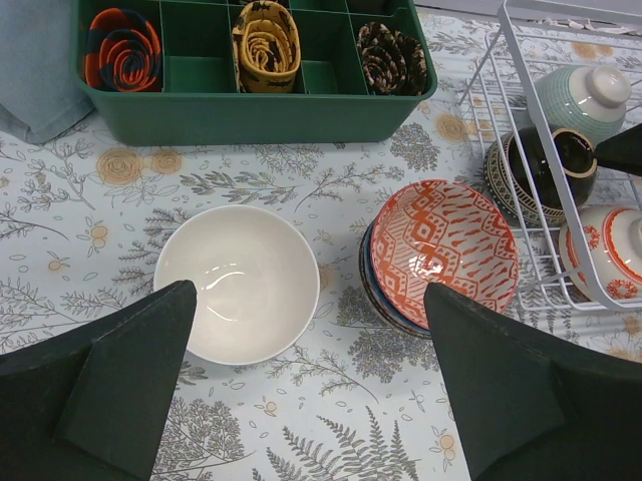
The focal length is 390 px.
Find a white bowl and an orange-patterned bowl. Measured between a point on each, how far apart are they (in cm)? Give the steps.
White bowl: pixel (248, 263), depth ≈ 33.6 cm
Orange-patterned bowl: pixel (439, 232), depth ≈ 33.8 cm
Gap across the image ≈ 16.6 cm
Depth gap = 33.8 − 33.6 = 0.2 cm
Straight-line distance = √(gap across the image² + depth gap²) = √(16.6² + 0.2²) = 16.6 cm
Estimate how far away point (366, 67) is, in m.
0.367
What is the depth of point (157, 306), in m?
0.116
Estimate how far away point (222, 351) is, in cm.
27.6
